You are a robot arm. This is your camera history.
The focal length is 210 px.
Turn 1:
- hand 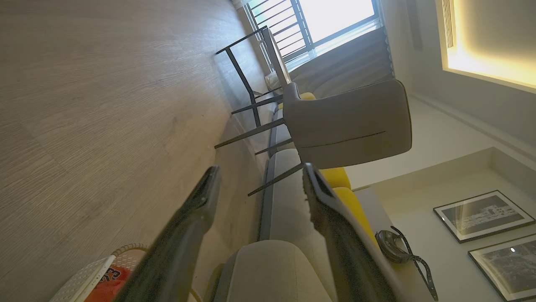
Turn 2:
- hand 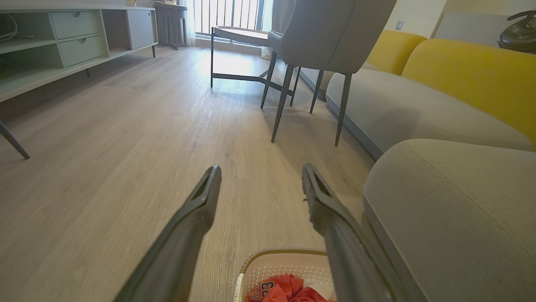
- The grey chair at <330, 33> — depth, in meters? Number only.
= 0.86
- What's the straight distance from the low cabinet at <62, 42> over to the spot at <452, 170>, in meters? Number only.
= 1.88
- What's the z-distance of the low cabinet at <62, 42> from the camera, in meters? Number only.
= 1.13
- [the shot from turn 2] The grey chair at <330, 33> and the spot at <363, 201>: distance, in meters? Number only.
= 0.69
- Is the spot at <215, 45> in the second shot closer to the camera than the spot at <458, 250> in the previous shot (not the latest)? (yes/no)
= No.
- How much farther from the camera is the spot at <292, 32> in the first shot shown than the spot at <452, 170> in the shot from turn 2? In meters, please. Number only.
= 3.15
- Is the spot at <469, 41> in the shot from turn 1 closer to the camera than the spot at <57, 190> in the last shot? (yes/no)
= No.
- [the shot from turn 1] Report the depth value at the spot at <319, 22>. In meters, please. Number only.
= 3.51
